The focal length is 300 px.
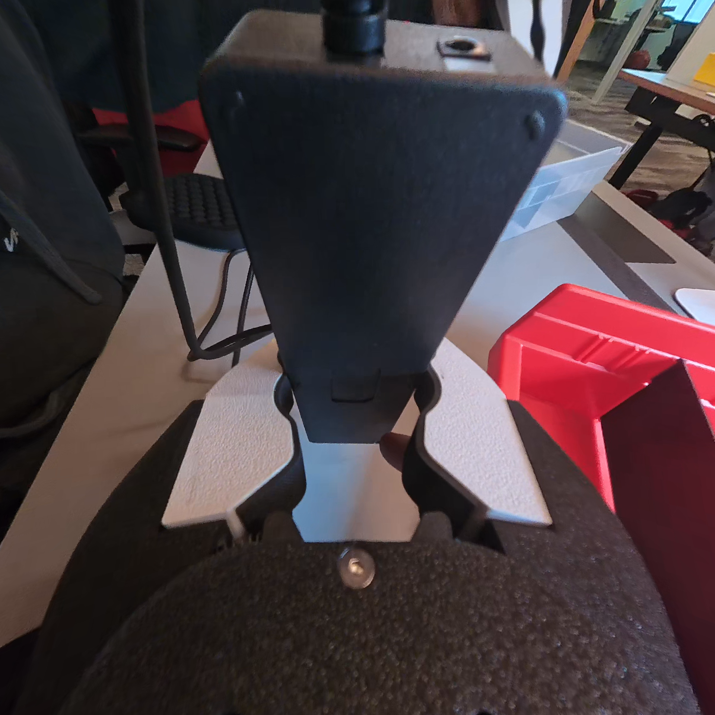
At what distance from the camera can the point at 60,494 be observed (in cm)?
18.5

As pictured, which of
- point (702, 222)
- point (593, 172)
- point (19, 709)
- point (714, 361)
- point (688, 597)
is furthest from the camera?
point (702, 222)

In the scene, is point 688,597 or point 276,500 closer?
point 276,500

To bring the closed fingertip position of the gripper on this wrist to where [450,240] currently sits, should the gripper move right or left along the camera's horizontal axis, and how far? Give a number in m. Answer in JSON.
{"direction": "right", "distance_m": 0.018}

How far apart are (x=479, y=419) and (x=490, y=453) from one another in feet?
0.038

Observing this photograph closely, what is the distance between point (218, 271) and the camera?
326mm

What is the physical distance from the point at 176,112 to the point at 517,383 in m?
0.851

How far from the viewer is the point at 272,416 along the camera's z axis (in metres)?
0.084

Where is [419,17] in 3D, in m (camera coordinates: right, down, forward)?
(0.049, -0.269, 0.237)

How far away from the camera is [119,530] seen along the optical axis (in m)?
0.058

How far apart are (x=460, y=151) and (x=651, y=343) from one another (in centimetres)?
23.6

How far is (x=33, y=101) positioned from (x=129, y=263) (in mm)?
258

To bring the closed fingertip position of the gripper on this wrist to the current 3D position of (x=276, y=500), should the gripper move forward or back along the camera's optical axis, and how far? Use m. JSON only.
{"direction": "back", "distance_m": 0.075}

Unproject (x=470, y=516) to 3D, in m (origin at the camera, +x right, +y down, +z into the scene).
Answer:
(0.024, 0.034, 0.063)

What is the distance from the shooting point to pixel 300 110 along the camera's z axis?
0.040 m

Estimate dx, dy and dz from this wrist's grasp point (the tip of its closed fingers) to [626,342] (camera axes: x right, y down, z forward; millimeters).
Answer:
(181, -2, 57)

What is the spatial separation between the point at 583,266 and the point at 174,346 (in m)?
0.494

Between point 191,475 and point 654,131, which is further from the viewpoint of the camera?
point 654,131

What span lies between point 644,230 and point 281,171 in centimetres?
66.6

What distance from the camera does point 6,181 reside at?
223 millimetres

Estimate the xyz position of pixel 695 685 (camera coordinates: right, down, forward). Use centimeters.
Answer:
(14.8, 14.4, 13.2)

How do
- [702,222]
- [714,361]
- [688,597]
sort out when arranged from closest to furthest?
[688,597]
[714,361]
[702,222]

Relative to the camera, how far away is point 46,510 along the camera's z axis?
180mm

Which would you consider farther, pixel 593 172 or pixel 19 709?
pixel 593 172

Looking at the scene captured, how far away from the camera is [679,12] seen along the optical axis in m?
3.784

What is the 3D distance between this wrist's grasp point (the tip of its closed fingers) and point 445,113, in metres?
0.108

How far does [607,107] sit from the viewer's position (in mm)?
4378
